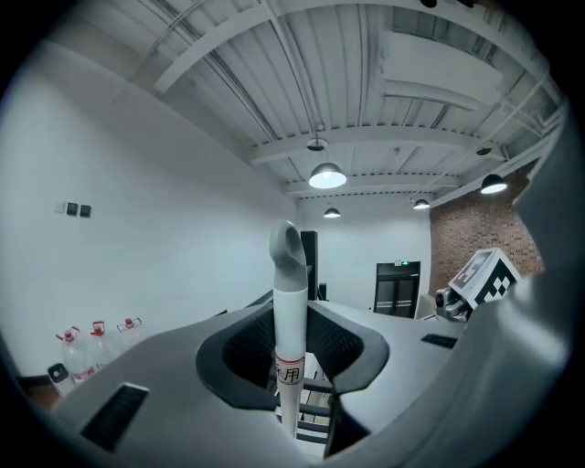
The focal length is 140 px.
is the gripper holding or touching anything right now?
Nothing that I can clearly see

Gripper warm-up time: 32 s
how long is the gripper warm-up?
The gripper warm-up is 32 s.

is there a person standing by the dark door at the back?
No, nobody's there

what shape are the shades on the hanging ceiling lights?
The lamp shades are rounded domes, open at the bottom.

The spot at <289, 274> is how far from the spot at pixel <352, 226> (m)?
That's roughly 5.64 metres.

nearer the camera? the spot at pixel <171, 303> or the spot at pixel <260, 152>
the spot at pixel <171, 303>

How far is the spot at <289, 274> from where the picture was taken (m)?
It's 0.09 metres away.

